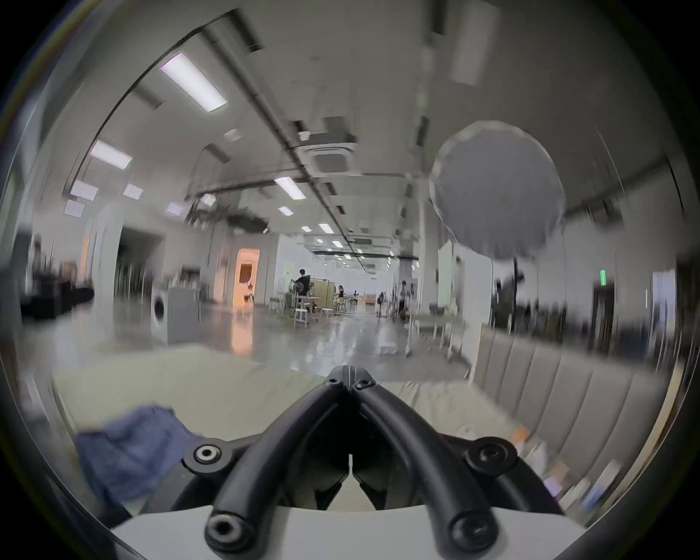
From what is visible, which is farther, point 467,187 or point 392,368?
point 392,368

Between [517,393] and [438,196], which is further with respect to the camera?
[438,196]

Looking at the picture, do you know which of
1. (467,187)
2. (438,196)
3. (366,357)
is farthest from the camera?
(366,357)

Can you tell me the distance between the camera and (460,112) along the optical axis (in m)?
2.976

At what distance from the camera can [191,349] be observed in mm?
1094

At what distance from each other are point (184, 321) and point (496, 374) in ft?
10.982

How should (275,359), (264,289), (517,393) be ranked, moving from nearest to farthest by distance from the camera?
(517,393)
(275,359)
(264,289)

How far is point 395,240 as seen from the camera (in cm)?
764.0

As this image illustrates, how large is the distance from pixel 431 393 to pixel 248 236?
25.530 ft

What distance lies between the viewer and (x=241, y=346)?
285.1 centimetres

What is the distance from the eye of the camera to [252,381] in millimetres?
926

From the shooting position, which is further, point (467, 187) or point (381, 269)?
point (381, 269)

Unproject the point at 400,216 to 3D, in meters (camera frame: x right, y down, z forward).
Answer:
(1.851, -2.385, 7.317)

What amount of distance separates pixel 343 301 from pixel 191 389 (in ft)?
21.148

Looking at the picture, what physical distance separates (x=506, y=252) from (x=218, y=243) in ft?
27.256

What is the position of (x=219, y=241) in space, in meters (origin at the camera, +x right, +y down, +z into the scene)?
(-4.939, -1.464, 6.754)

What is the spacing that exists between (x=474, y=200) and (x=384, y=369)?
2.537 m

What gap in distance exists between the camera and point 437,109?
10.052 feet

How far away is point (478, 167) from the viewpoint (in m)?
0.885

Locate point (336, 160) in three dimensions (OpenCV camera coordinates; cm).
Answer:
(-23.5, -206.8, 321.0)

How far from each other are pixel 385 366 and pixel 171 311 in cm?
315.0

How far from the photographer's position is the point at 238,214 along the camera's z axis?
253.76 inches

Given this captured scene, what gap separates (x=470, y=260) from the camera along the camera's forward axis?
10.246 ft
